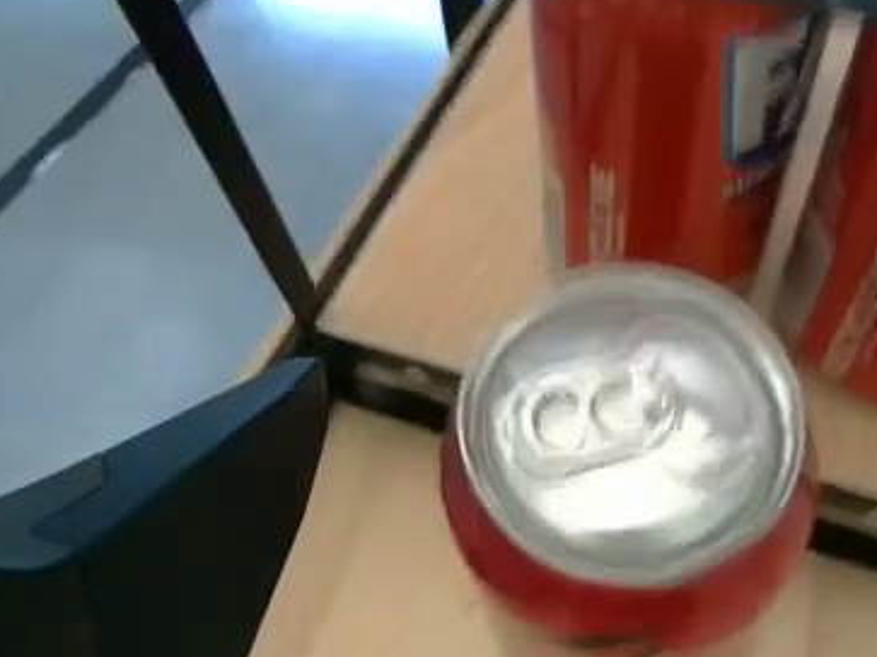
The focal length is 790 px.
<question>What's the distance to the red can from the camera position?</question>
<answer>12.1 cm.</answer>
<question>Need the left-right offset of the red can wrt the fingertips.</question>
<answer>Right by 0.5 cm.</answer>
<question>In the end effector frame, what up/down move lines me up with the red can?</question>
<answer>Down by 1.3 cm.</answer>
